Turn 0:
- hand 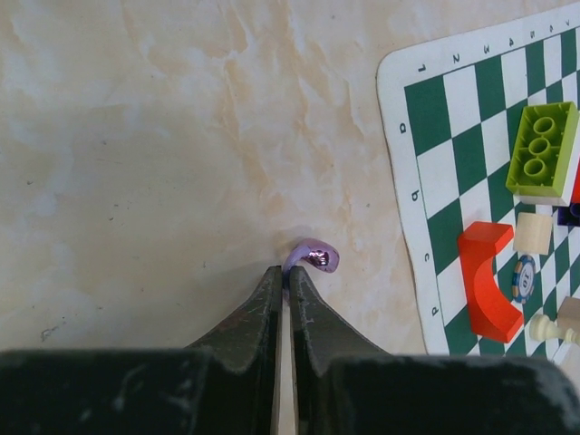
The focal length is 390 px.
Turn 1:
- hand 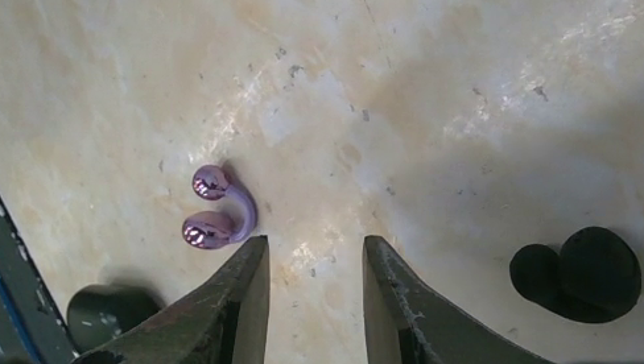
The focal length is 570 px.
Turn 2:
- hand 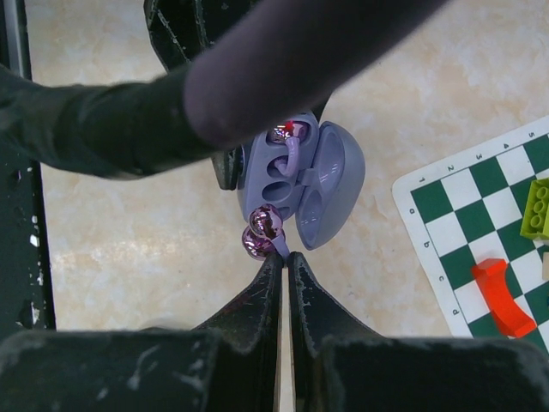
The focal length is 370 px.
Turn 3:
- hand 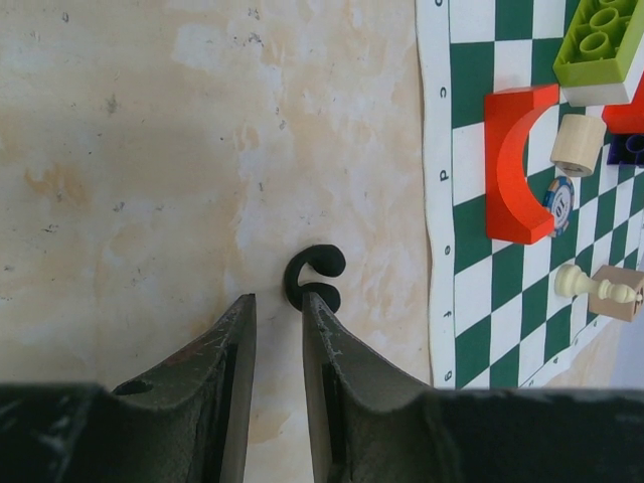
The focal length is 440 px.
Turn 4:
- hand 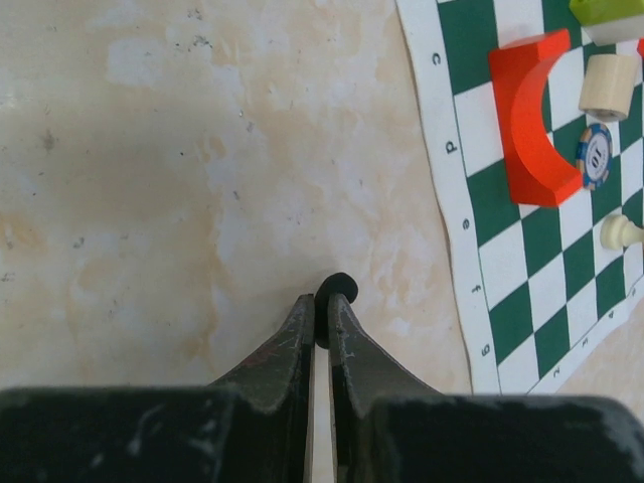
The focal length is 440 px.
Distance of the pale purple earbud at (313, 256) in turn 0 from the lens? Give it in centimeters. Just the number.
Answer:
16.4
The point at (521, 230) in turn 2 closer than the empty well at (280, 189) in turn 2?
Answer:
No.
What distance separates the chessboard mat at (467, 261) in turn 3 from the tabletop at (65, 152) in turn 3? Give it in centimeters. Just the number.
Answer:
19.6
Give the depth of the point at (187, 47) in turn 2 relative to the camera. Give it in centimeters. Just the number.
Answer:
15.4
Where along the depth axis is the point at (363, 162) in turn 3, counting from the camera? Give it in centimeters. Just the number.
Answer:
17.6
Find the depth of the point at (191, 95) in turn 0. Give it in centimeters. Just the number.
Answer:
13.2
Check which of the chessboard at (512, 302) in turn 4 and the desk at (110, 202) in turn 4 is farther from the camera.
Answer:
chessboard
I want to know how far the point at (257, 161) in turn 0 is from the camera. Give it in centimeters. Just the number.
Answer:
15.0
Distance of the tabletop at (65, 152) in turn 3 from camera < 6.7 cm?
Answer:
No.
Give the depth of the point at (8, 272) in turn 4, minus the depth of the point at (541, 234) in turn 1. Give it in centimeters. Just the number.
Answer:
-2.3
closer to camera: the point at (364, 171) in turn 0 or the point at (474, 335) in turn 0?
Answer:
point at (364, 171) in turn 0
